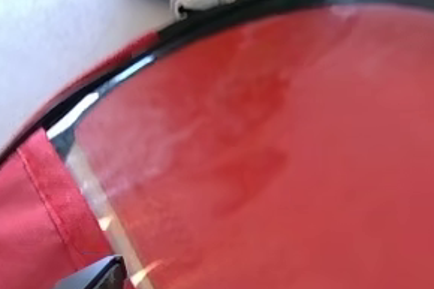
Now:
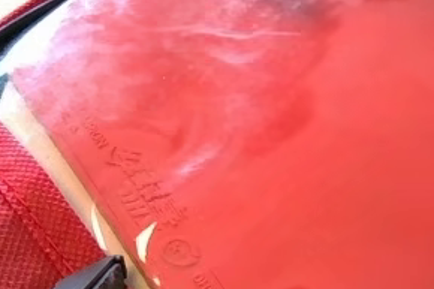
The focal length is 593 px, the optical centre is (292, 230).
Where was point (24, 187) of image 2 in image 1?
[73, 223]
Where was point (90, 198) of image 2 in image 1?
[125, 235]
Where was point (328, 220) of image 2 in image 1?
[326, 275]
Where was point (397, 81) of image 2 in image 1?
[406, 158]
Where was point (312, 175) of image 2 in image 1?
[318, 234]
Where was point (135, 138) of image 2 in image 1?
[174, 190]
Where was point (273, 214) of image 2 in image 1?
[279, 265]
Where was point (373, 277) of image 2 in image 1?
out of view
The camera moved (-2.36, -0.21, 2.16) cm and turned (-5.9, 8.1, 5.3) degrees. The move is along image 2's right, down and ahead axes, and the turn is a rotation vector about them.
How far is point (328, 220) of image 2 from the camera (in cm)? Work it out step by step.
Match in image 1: (326, 275)
Lens distortion: small
With the camera's turn undone = (326, 275) rotated by (5.9, -8.1, -5.3) degrees = (243, 214)
Disparity in x = 243 - 328 = -85 px
Pixels from centre = 243 - 292 = -49 px
Depth = (focal length * move right - pixels from centre * move ahead) / disparity = (593 * (-2.36) - (-49) * 2.16) / (-85) = (-1399.48 - (-105.84)) / (-85) = -1293.64 / (-85) = 15.2 cm
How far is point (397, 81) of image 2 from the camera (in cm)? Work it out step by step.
Match in image 1: (406, 158)
Lens distortion: small
With the camera's turn undone = (406, 158) rotated by (5.9, -8.1, -5.3) degrees = (312, 90)
Disparity in x = 312 - 397 = -85 px
Pixels from centre = 312 - 292 = 20 px
Depth = (focal length * move right - pixels from centre * move ahead) / disparity = (593 * (-2.36) - 20 * 2.16) / (-85) = (-1399.48 - 43.2) / (-85) = -1442.68 / (-85) = 17.0 cm
